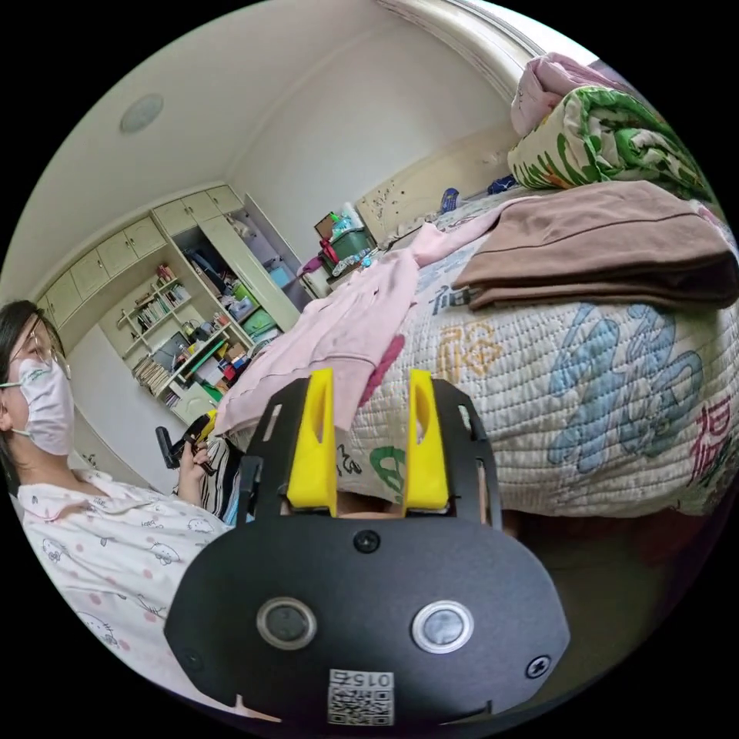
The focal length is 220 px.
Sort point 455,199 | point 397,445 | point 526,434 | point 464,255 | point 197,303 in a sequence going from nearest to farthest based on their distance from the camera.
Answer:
point 526,434 < point 397,445 < point 464,255 < point 455,199 < point 197,303

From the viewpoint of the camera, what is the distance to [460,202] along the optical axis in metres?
1.815

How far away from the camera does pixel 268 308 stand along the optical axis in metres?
3.117

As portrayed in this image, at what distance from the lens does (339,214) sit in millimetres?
2594

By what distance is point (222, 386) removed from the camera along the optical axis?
8.996 ft

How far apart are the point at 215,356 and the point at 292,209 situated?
8.484 ft

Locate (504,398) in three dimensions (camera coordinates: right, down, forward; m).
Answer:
(0.139, 0.024, 0.194)

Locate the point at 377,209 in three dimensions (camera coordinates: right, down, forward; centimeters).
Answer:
(13.6, -214.4, 236.3)

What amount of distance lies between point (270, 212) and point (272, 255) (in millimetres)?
805

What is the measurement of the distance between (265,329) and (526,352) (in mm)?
3475

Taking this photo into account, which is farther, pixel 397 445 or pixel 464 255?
pixel 464 255

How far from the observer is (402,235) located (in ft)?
6.683

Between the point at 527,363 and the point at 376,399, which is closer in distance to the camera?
the point at 527,363

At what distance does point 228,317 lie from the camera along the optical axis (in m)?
2.636

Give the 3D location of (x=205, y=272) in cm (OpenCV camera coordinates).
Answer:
(-239.8, -150.5, 249.4)

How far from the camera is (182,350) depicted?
7.260 feet

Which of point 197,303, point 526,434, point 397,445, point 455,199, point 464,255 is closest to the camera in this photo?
point 526,434

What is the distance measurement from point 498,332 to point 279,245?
13.414 ft

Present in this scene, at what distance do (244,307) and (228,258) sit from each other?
0.856 metres

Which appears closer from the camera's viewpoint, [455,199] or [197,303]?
[455,199]

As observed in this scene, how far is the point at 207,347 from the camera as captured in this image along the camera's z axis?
8.276 ft

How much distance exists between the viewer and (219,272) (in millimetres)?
2781

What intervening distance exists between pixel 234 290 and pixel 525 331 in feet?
12.213
